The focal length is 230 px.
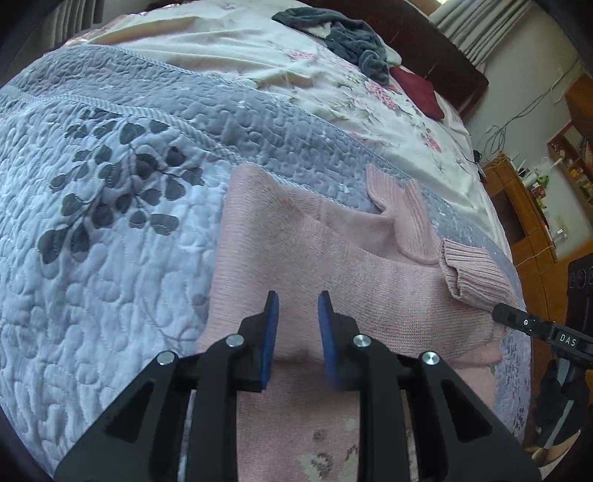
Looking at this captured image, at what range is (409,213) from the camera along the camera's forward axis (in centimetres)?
34.8

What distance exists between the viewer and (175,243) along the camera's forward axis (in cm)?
15.8

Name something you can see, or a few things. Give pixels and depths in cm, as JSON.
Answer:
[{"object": "pink sweater", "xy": [296, 252], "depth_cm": 17.7}]

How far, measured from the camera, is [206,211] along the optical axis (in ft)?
0.60

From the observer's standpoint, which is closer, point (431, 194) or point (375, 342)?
point (375, 342)

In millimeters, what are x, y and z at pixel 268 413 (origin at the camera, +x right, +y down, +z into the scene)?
(-20, 117, 124)

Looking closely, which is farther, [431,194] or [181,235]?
[431,194]

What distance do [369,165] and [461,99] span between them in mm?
1639

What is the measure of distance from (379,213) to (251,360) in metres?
0.30

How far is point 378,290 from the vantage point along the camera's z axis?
19.0 cm

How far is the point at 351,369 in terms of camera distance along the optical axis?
68mm

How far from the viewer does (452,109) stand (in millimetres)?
1031

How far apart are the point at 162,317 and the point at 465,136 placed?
1.53 m

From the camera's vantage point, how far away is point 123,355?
0.10 m

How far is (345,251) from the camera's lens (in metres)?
0.21

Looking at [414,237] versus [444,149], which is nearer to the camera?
[414,237]

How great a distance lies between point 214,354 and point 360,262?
0.16 metres

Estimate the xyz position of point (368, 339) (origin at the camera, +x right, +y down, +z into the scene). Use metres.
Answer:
(0.027, 0.036, 0.078)
